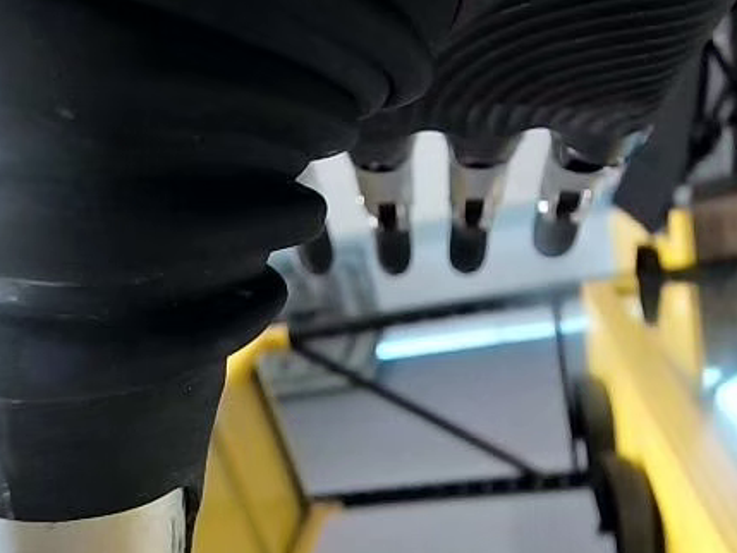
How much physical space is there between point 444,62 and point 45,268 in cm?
6.6

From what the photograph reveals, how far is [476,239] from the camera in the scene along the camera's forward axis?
0.172 metres

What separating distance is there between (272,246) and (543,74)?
0.184 ft

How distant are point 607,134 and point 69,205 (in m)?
0.102

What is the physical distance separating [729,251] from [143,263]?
1433 mm

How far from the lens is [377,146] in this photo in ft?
0.408

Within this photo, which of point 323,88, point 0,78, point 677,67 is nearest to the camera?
point 0,78

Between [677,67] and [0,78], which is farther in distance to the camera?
[677,67]

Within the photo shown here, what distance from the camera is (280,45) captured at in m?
0.058

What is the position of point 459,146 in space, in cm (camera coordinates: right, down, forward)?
(2.1, -3.0, 12.3)

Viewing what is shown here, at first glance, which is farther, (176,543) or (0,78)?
(176,543)

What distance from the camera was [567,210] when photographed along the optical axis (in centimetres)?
15.7

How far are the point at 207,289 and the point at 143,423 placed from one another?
19 millimetres

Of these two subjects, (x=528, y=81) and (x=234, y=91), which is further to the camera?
(x=528, y=81)

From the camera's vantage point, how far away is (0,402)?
58 millimetres

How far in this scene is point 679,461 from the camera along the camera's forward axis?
0.421 metres

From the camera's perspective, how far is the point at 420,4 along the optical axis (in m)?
0.065

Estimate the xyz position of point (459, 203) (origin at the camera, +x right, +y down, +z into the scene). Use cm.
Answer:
(2.8, -2.2, 16.0)

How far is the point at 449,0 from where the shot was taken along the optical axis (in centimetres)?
6.7

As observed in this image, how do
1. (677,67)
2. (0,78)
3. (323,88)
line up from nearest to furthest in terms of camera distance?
(0,78) < (323,88) < (677,67)

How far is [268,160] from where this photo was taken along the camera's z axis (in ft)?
0.215

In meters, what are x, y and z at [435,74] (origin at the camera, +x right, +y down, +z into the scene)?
(0.012, -0.034, 0.092)

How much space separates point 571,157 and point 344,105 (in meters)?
0.078
